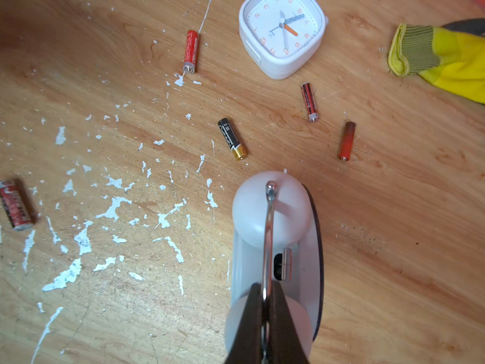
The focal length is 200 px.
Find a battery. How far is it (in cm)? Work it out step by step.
Pixel: (232, 139)
Edge pixels: (221, 119), (242, 158)
Span in pixels = √((242 - 221)² + (158 - 119)²) = 44 px
Real span ≈ 5.0 cm
Distance from the camera = focal length · real span / span in pixels = 200 · 5.0 / 44 = 22.7 cm
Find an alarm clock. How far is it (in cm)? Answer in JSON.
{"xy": [283, 36], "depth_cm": 25.0}
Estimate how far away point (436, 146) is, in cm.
30.0
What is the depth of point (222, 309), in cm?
22.3
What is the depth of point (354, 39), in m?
0.30
